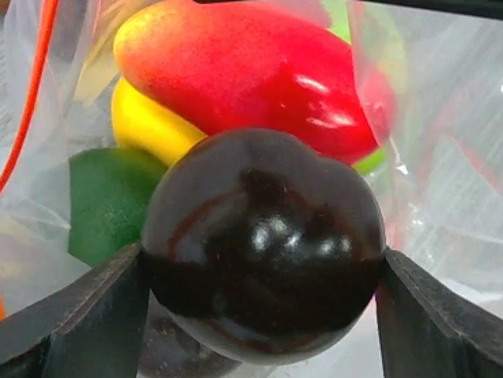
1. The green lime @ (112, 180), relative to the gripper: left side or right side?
left
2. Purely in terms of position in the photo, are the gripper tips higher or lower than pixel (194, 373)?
higher
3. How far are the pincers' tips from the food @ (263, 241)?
roughly 3.2 centimeters
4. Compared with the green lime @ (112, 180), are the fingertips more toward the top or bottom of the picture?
bottom
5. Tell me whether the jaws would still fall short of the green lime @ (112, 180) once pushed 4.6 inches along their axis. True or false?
false
